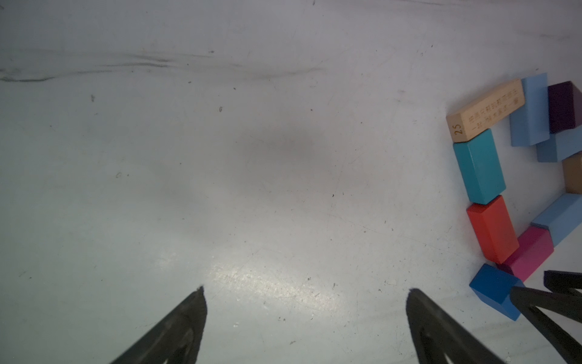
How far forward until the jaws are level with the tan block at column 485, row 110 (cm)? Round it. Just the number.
12
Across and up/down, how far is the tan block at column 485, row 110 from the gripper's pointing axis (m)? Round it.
right by 0.16; up by 0.06
